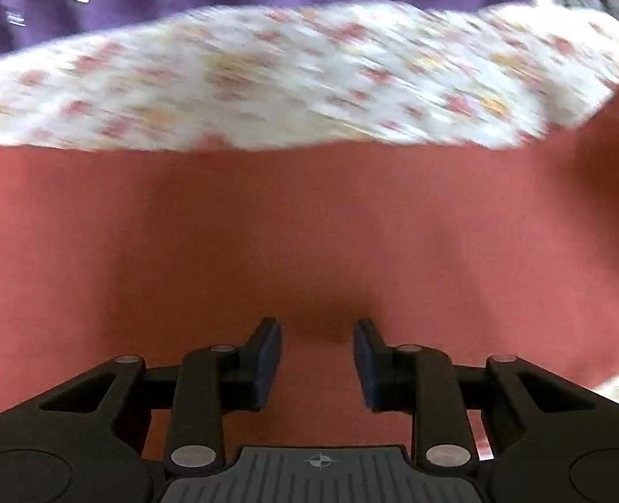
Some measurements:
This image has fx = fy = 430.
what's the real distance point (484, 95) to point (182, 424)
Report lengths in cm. approx. 31.2 centimetres
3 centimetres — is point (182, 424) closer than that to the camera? no
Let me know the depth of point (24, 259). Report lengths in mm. approx. 191 millimetres
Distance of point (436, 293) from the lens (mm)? approx. 183 millimetres
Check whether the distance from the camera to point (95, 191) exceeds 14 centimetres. yes
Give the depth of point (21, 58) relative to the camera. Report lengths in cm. approx. 36.3 centimetres
